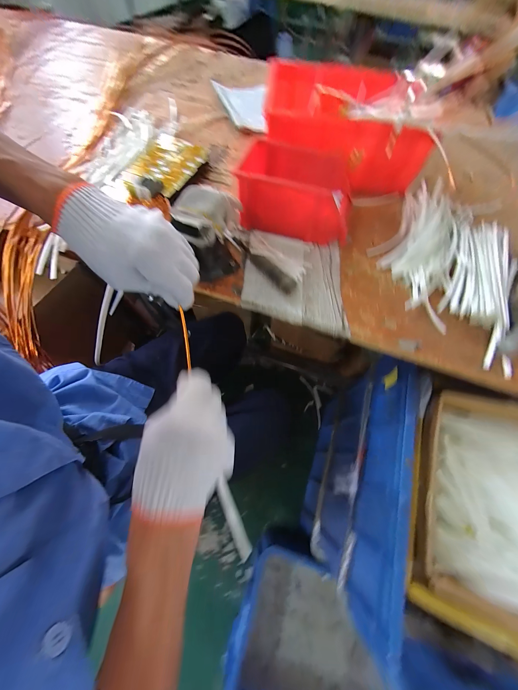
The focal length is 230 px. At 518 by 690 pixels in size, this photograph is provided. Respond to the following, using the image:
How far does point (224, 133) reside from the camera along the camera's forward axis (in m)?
0.699

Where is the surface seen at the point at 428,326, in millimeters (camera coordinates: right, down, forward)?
(323, -35, 431)

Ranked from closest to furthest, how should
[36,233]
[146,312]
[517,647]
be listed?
1. [517,647]
2. [36,233]
3. [146,312]

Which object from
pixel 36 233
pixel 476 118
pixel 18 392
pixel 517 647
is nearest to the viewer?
pixel 18 392

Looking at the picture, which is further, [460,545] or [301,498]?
[301,498]

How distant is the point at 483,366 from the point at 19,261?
0.996 meters

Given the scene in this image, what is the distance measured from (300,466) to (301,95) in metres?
1.420

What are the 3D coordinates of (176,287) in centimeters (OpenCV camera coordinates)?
(-9.1, -6.3, 24.7)

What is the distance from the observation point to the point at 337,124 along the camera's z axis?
1.589 feet

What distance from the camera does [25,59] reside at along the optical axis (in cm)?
90.9

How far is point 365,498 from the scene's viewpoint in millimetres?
520

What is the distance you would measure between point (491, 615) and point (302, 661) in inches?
30.38

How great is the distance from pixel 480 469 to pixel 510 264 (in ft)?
1.387

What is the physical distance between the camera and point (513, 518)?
0.416m

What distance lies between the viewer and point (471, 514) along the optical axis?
43.6 centimetres

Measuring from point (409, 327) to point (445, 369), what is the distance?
0.314ft

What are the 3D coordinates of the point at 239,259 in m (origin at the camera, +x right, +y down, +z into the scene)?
(-0.042, -0.184, 0.483)

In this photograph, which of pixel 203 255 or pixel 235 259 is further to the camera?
pixel 235 259

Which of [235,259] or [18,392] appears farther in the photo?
[235,259]

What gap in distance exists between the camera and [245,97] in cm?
76.2

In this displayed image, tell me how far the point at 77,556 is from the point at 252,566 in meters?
0.925

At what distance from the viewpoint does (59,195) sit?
0.664 ft

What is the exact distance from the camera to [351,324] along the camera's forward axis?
42.9 cm
